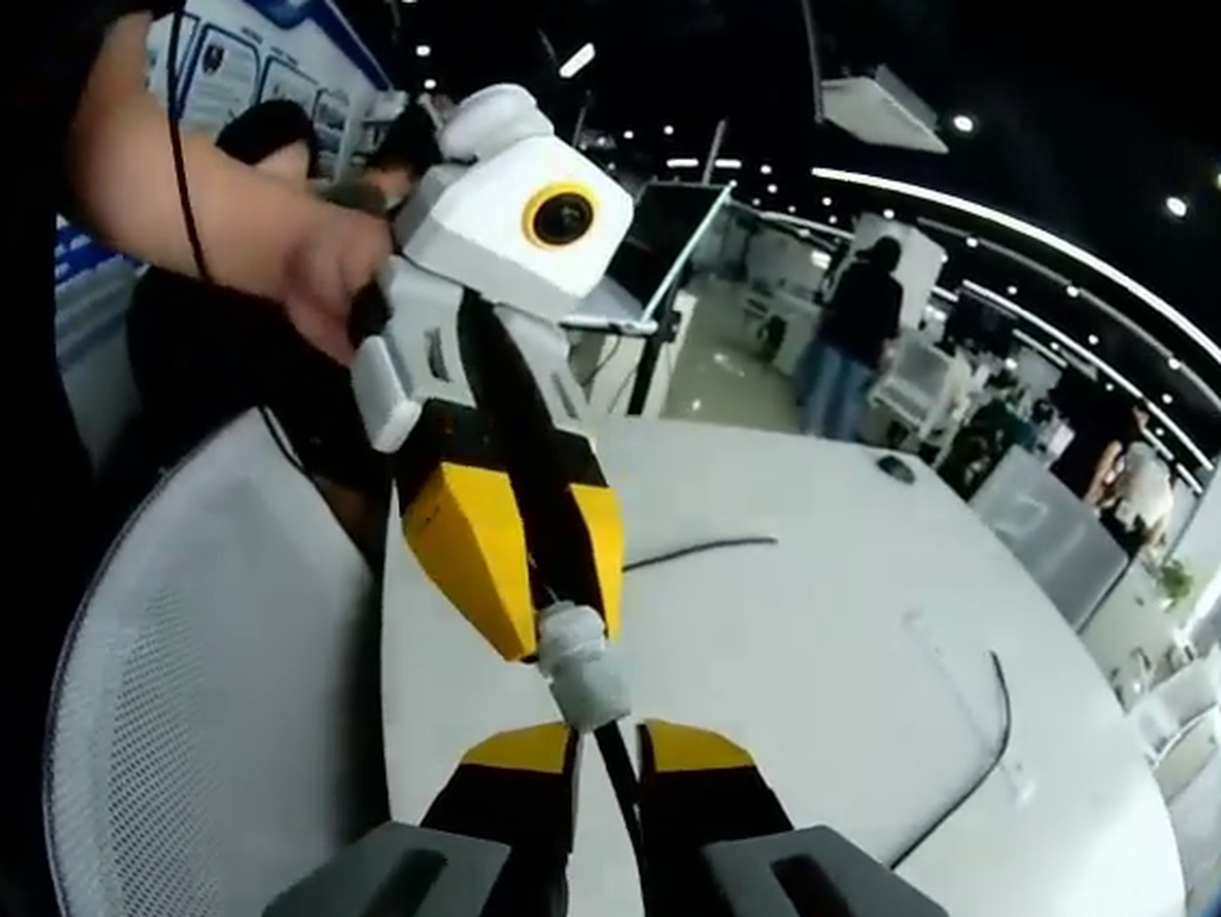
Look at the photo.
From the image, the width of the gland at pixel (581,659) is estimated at 1.7 cm.
